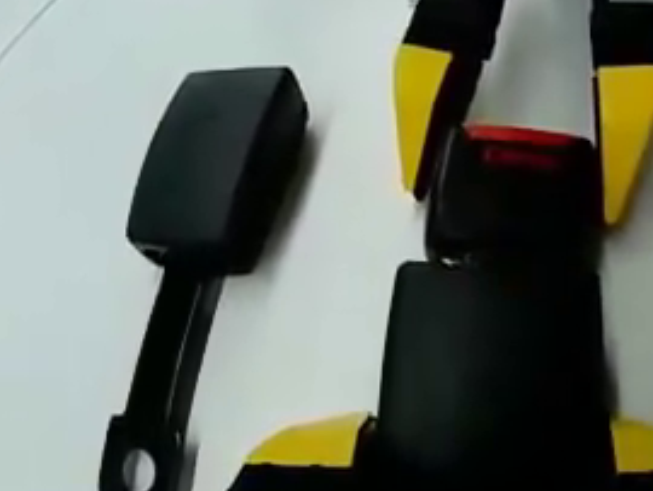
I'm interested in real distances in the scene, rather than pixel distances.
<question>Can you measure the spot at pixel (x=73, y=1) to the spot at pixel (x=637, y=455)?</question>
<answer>around 0.473 m</answer>
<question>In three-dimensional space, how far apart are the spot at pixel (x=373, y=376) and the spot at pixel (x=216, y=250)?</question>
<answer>around 0.059 m</answer>
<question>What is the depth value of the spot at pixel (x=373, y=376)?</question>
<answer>around 0.141 m</answer>
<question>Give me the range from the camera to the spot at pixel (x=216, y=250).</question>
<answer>around 0.154 m</answer>
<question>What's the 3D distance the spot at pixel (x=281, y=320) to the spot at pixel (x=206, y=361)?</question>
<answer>around 0.028 m</answer>
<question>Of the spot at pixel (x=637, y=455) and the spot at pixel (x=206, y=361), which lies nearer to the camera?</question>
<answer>the spot at pixel (x=637, y=455)</answer>
